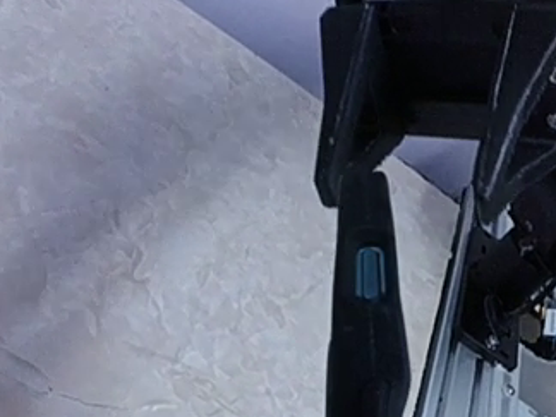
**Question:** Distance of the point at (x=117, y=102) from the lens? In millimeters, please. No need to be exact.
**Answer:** 493 millimetres

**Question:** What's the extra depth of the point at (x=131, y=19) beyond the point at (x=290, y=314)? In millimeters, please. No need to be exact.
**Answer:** 190 millimetres

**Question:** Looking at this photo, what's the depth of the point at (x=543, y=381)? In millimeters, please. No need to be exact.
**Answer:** 509 millimetres

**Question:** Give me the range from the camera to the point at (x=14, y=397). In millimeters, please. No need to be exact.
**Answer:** 273 millimetres

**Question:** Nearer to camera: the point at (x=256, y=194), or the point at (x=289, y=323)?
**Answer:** The point at (x=289, y=323)

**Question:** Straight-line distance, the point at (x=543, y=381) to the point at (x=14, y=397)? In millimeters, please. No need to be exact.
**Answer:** 450 millimetres

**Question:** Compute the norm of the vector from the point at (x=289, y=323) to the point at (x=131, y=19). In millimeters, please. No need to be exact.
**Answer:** 376 millimetres

